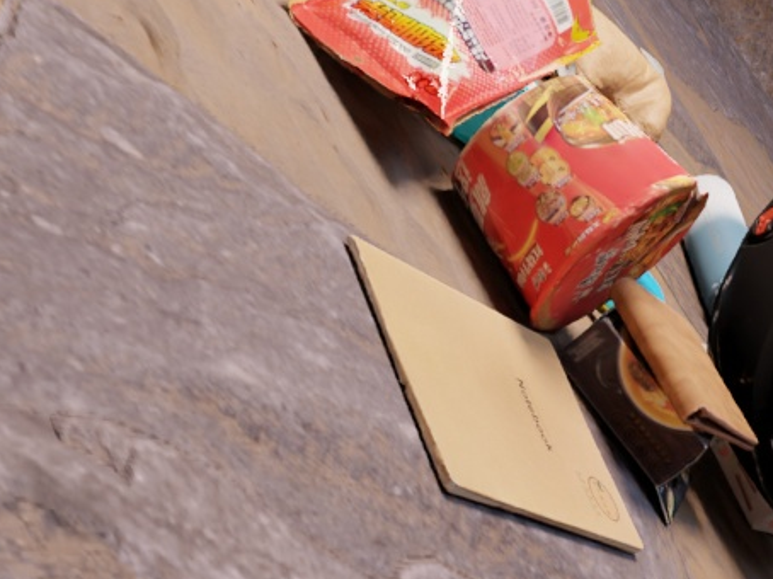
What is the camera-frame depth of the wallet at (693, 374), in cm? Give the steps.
Edge pixels: (629, 277), (736, 447)
Real size parallel to the image plane ≈ 12.6 cm
Size in pixels = √((736 - 629)² + (447 - 277)²) = 201 px
Focal length ≈ 1560 px
Distance from the camera = focal length × real size / size in pixels = 1560 × 12.6 / 201 = 97.8 cm
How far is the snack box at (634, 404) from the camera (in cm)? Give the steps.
Edge pixels: (560, 343), (675, 514)
Real size parallel to the image plane ≈ 13.2 cm
Size in pixels = √((675 - 560)² + (514 - 343)²) = 206 px
Distance from the camera = focal length × real size / size in pixels = 1560 × 13.2 / 206 = 100.0 cm
